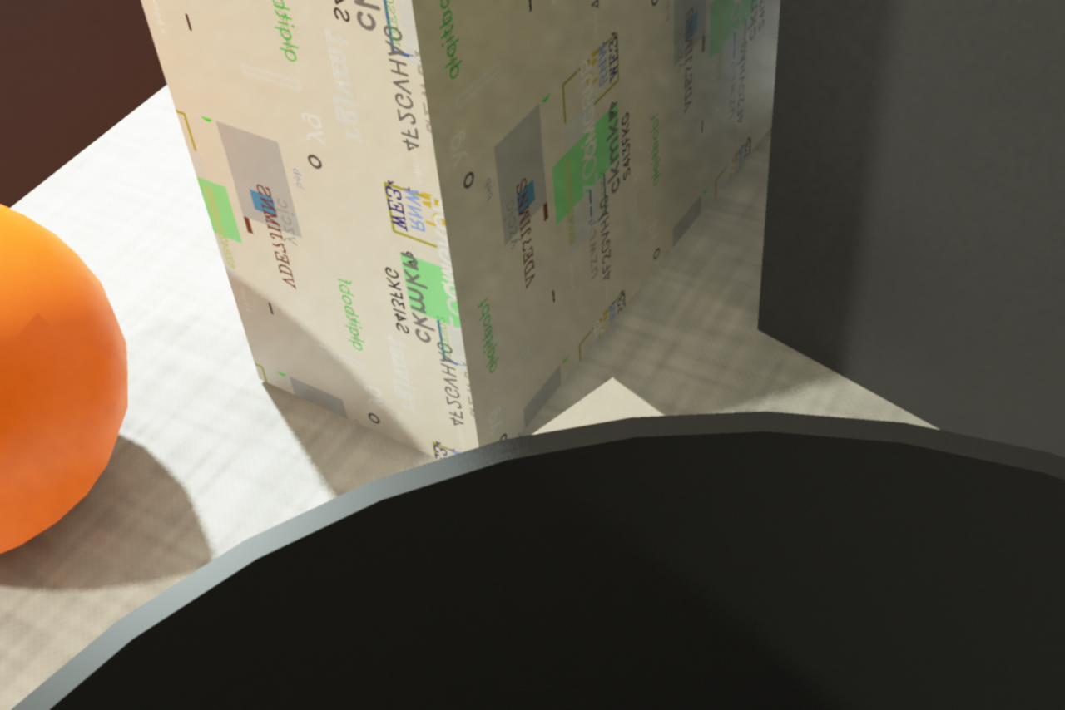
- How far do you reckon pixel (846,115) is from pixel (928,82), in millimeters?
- 20mm
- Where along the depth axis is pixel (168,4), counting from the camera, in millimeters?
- 220mm
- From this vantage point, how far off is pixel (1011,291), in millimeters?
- 232mm
